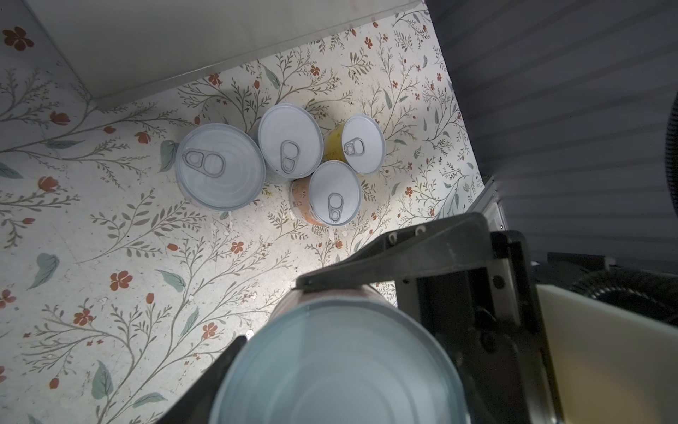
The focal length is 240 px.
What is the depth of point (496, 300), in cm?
11.1
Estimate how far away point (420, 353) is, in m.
0.073
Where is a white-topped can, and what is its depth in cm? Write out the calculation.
Position in the image: (220, 165)
Opposite edges: (217, 210), (223, 124)
Span in the image = sqrt((223 - 217)^2 + (210 - 124)^2) = 86 px
Real span: about 7.4 cm
Depth = focal length * real span / span in the image = 240 * 7.4 / 86 = 20.7 cm
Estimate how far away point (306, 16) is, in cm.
26.9
